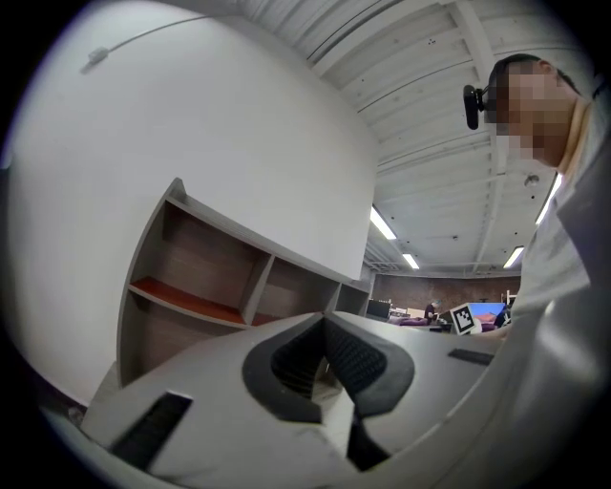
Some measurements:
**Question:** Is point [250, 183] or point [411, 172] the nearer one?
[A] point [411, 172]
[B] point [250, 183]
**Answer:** B

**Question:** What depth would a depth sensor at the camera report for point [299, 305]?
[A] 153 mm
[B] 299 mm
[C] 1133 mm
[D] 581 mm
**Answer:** D

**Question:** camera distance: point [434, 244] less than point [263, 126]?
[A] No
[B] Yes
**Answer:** A

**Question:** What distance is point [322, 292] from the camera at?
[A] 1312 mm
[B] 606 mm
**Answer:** B

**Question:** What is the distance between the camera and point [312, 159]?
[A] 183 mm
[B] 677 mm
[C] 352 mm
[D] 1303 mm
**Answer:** B

